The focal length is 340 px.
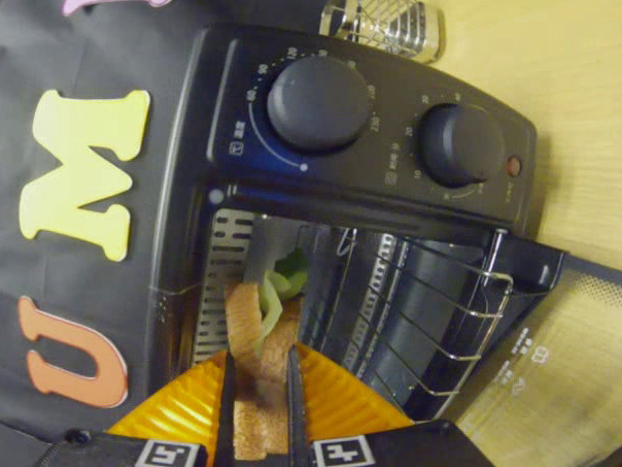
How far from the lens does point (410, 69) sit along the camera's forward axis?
0.340ft

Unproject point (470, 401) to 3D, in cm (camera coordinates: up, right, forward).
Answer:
(-13.3, 11.6, 18.9)

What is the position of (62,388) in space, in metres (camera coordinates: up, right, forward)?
(-0.447, -0.581, 0.569)

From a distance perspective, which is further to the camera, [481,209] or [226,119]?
[481,209]

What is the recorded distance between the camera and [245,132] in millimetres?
97

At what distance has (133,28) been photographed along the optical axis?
1.571 feet

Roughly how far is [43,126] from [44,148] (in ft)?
0.20

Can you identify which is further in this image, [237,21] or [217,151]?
[237,21]

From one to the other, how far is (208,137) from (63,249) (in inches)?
25.57

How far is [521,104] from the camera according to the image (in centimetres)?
18.3

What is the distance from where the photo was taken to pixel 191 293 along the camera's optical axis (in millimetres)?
111

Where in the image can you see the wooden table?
(600,67)

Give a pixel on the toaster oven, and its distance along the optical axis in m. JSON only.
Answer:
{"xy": [199, 180], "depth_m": 0.099}

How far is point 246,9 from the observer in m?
0.52

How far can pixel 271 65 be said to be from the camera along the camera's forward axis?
0.307 ft

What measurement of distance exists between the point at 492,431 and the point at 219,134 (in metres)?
0.24

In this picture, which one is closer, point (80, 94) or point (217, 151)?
point (217, 151)

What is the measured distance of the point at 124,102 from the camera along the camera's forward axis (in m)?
0.52

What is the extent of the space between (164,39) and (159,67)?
0.07 metres
